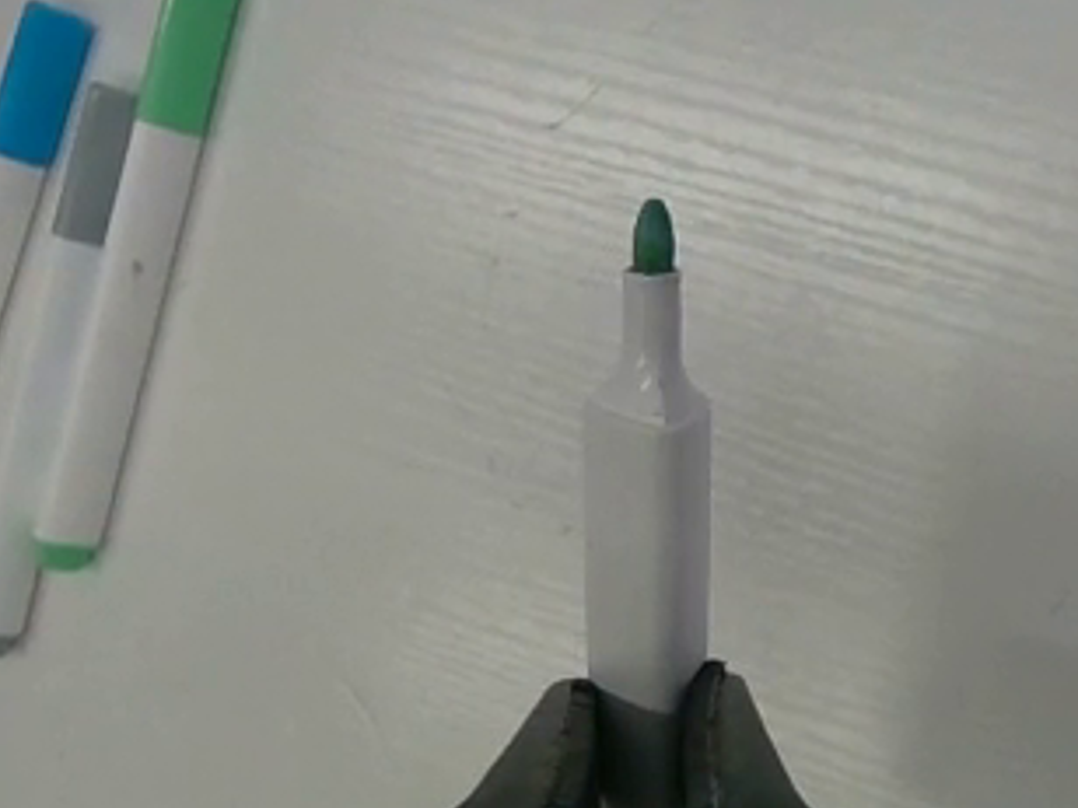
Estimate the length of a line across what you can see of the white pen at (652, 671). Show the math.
Real size ≈ 1.1 cm
Edge pixels: (589, 671), (698, 671)
Size in the image = 698 - 589 = 109 px
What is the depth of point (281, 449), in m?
0.265
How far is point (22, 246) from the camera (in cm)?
28.2
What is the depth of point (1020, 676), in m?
0.221
